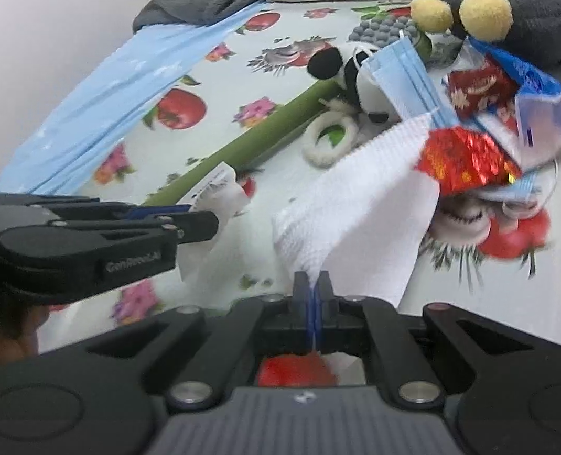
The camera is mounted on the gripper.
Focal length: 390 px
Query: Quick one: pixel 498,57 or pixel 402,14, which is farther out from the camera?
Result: Pixel 402,14
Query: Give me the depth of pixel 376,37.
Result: Around 0.387m
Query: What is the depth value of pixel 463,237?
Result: Around 0.259m
